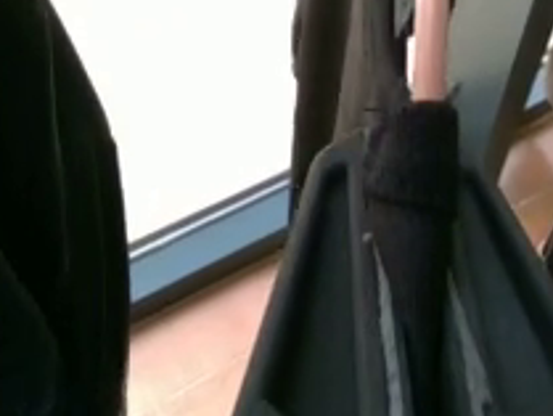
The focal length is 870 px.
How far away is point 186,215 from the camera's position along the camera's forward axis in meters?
1.405

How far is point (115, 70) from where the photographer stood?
111.1 centimetres

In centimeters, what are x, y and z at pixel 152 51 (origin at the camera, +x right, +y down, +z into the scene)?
(-15.9, -20.1, 111.4)

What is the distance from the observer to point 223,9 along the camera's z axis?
3.621 feet

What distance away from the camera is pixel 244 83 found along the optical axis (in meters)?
1.245

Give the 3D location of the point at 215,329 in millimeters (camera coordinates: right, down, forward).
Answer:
(-94, 190, 1344)

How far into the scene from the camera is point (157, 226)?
1392 millimetres

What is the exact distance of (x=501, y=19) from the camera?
117.3 centimetres

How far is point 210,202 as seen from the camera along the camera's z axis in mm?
1419

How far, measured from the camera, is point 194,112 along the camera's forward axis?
1.249 m

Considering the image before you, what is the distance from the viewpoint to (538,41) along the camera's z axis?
3.793 feet

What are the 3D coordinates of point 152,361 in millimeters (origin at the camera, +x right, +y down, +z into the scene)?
(-187, 233, 1314)
